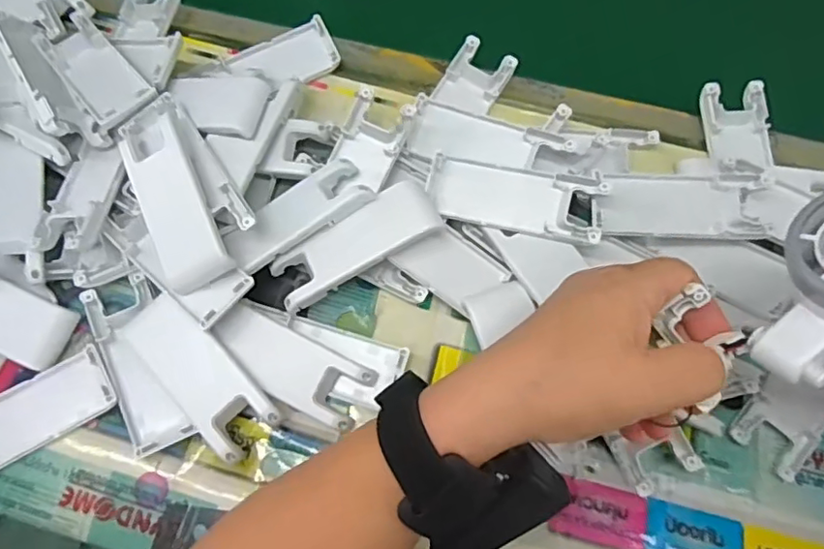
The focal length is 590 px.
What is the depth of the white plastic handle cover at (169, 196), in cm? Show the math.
Edges: (138, 113), (203, 286)
Real size ≈ 10.5 cm
Apparent size = √((203 − 138)² + (286 − 113)²) = 185 px
Distance = focal length × real size / apparent size = 590 × 10.5 / 185 = 33.5 cm
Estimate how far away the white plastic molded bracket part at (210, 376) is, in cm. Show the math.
Edges: (125, 325), (240, 456)
Real size ≈ 9.9 cm
Apparent size = √((240 − 125)² + (456 − 325)²) = 174 px
Distance = focal length × real size / apparent size = 590 × 9.9 / 174 = 33.6 cm
